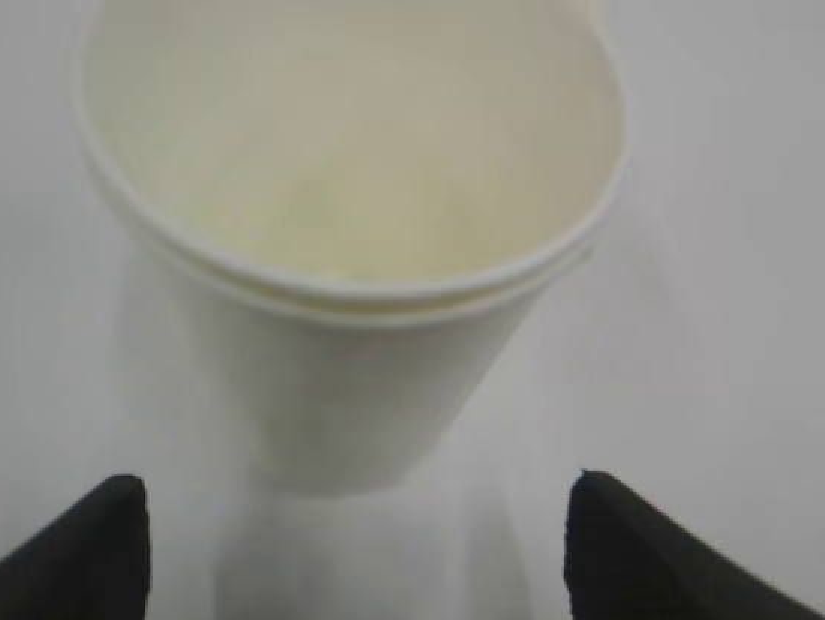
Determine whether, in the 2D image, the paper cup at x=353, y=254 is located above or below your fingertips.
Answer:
The paper cup at x=353, y=254 appears above the fingertips in the 2D image.
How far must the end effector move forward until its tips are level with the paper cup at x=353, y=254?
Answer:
The paper cup at x=353, y=254: 0.065m.
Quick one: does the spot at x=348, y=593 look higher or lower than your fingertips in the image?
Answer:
In the image, the spot at x=348, y=593 appears lower than the fingertips.
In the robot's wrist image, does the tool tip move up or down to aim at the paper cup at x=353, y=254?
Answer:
Shift up, then it points at the paper cup at x=353, y=254.
